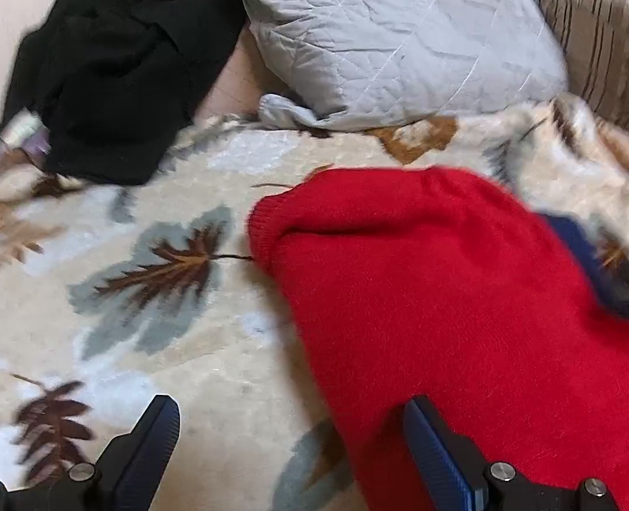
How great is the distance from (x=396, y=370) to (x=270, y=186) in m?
0.234

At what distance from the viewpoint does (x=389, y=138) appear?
14.71 inches

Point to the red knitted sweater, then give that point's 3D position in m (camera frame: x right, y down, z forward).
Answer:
(492,323), at (0.075, 0.026, 0.134)

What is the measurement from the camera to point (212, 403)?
168 millimetres

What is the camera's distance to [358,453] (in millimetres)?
120

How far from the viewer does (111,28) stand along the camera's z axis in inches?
14.83

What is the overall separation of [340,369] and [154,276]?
16.7 centimetres

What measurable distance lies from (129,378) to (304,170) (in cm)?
24.6

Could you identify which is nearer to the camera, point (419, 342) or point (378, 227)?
point (419, 342)

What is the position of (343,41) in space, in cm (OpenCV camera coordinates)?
(3.6, -24.2, 34.8)

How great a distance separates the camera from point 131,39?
0.370 meters

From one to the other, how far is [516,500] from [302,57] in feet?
1.369

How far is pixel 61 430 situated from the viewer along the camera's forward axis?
0.149 meters

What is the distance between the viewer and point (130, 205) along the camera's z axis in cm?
31.8

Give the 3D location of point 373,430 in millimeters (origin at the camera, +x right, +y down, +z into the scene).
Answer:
(23, 63, 118)

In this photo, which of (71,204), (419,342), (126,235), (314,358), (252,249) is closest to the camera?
(419,342)

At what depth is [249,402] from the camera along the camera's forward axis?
170 millimetres

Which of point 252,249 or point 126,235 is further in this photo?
point 126,235
